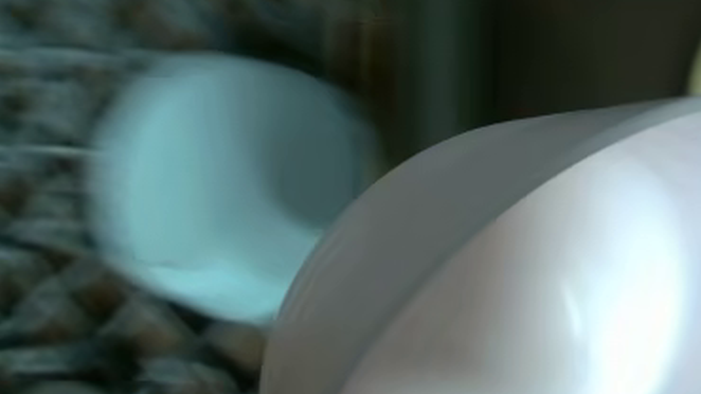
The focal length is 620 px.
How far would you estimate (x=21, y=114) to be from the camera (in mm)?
315

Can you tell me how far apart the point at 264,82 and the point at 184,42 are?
10.6 centimetres

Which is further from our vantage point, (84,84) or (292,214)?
(84,84)

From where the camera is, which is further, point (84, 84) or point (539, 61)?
point (539, 61)

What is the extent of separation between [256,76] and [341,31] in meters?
0.109

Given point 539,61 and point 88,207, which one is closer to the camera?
point 88,207

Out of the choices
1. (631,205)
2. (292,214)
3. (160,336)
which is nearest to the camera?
(631,205)

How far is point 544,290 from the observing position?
5.14 inches

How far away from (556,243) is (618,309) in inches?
0.78

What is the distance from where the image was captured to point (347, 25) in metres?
0.341

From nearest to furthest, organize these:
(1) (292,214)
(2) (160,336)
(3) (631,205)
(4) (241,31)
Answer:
1. (3) (631,205)
2. (1) (292,214)
3. (2) (160,336)
4. (4) (241,31)

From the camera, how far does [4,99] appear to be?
0.316 metres

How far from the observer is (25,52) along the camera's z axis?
0.320 metres

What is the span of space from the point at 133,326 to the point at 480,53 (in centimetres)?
23.5

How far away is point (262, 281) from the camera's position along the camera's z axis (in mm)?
240

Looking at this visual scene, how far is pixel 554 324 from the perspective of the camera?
132 mm

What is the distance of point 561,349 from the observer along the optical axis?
0.434 ft

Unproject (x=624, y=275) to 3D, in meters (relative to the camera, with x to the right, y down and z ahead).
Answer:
(0.054, 0.016, 0.131)

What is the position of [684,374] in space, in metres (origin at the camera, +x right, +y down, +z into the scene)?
(0.068, 0.037, 0.135)

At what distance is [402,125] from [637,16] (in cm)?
14.1

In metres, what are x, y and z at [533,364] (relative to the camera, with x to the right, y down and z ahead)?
(0.037, 0.035, 0.131)

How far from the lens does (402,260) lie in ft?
0.291

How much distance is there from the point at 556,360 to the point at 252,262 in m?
0.130
